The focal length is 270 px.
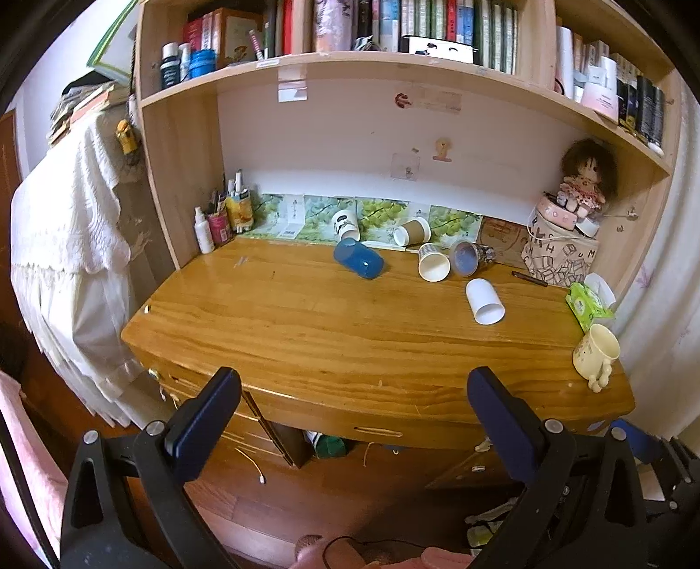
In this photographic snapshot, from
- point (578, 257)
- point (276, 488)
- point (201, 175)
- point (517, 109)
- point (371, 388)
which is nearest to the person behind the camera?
point (371, 388)

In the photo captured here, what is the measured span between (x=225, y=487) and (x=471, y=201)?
4.314ft

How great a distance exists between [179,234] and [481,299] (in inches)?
28.86

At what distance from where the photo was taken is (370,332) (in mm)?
480

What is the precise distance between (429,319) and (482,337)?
11.3 centimetres

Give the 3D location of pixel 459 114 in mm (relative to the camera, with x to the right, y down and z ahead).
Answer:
(270, -426, 537)

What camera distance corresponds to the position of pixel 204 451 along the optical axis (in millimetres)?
70

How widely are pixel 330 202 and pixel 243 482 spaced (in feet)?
3.500

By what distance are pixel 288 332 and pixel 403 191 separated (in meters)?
0.483

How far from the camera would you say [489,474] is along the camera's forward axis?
2.111ft

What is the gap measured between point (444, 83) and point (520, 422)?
0.710 m

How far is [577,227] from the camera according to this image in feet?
1.724

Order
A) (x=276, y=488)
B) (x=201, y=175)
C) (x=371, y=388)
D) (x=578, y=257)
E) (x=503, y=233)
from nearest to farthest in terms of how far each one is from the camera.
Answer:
1. (x=371, y=388)
2. (x=578, y=257)
3. (x=201, y=175)
4. (x=503, y=233)
5. (x=276, y=488)

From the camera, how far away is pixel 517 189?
612 millimetres

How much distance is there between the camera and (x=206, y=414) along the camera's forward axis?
7.6cm

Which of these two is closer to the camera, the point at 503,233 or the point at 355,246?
the point at 355,246

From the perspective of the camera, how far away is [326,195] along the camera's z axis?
748 mm

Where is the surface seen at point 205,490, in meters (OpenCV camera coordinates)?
(-0.578, 0.812, 0.720)

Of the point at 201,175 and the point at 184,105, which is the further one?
the point at 201,175

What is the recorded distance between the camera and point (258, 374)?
0.400 metres

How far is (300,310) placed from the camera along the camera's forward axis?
0.520 metres

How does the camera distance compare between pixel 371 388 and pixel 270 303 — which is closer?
pixel 371 388

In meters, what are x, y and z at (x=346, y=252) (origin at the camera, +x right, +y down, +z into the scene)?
(-0.007, -0.072, 0.602)
